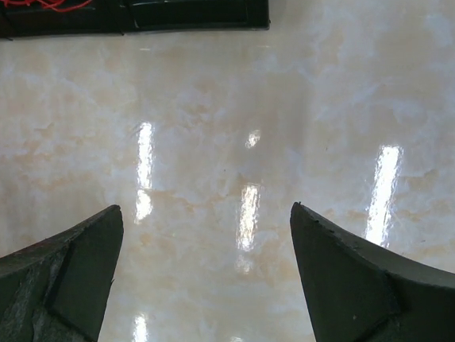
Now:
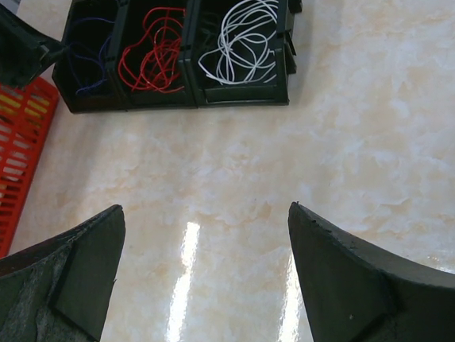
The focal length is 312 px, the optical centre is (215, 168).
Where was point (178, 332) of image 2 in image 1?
[145, 325]
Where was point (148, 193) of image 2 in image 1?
[74, 163]
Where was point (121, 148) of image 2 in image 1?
[21, 96]
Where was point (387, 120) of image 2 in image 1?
[416, 51]
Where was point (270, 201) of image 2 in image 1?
[245, 173]
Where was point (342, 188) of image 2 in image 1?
[345, 155]
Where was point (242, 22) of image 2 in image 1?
out of view
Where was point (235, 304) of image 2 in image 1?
[210, 296]
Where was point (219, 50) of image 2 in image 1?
out of view
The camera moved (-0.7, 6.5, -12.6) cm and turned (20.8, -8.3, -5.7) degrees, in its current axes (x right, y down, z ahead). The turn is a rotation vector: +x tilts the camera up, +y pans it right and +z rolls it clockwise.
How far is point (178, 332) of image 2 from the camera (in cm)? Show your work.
Same point in image 1: (145, 325)
Lens distortion: small
Corrected for the turn = (145, 325) rotated by (-20.8, 8.3, 5.7) degrees = (152, 490)
Shift in y = 490 - 332 = 158 px
Pixels from centre = 490 - 168 = 322 px
Depth = (focal length · move down - pixels from centre · move ahead) / shift = (312 · 6.5 - 322 · (-12.6)) / 158 = (2028 - (-4057.2)) / 158 = 6085.2 / 158 = 38.5 cm
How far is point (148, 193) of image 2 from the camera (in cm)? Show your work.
Same point in image 1: (74, 163)
Lens distortion: small
Corrected for the turn = (74, 163) rotated by (-20.8, 8.3, 5.7) degrees = (115, 266)
Shift in y = 266 - 193 = 73 px
Pixels from centre = 266 - 168 = 98 px
Depth = (focal length · move down - pixels from centre · move ahead) / shift = (312 · 6.5 - 98 · (-12.6)) / 73 = (2028 - (-1234.8)) / 73 = 3262.8 / 73 = 44.7 cm
